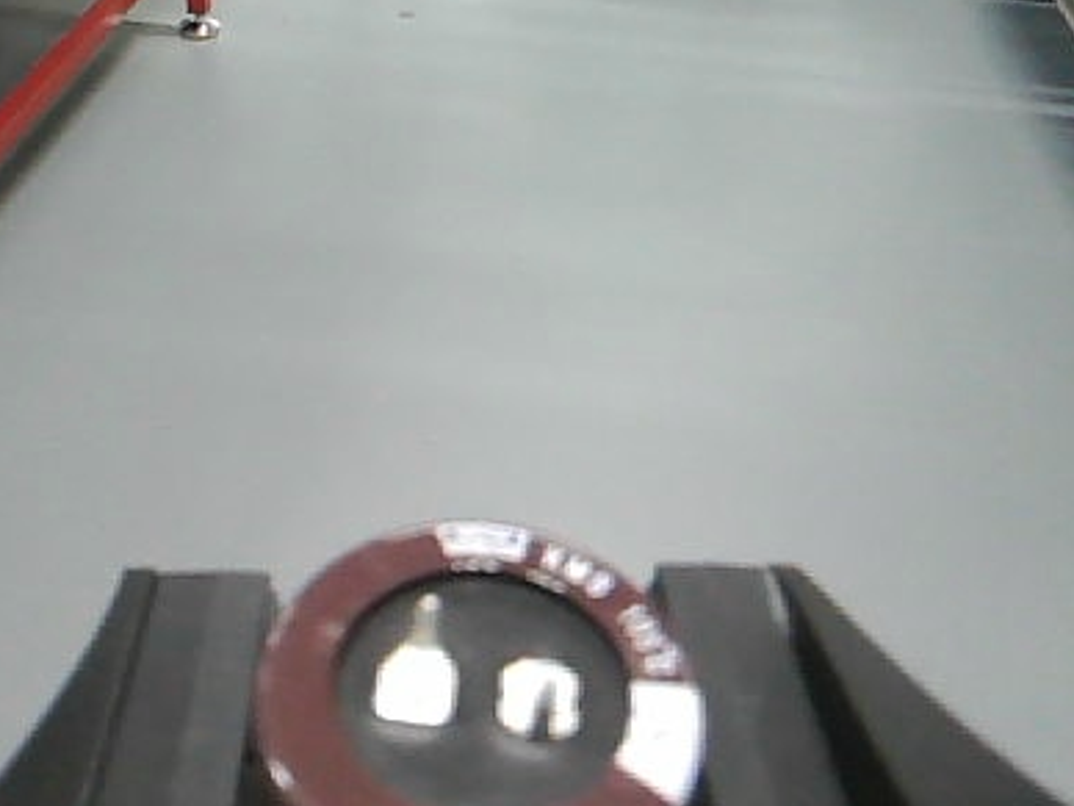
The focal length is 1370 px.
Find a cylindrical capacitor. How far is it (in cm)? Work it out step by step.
Location: (480, 721)
Opposite edges: (264, 763), (698, 763)
Size in the image = 698 - 264 = 434 px
Actual size ≈ 3.0 cm
Depth = focal length · actual size / size in the image = 1370 · 3.0 / 434 = 9.5 cm
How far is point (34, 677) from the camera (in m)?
1.40
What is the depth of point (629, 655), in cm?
10.1
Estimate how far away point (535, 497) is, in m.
1.65
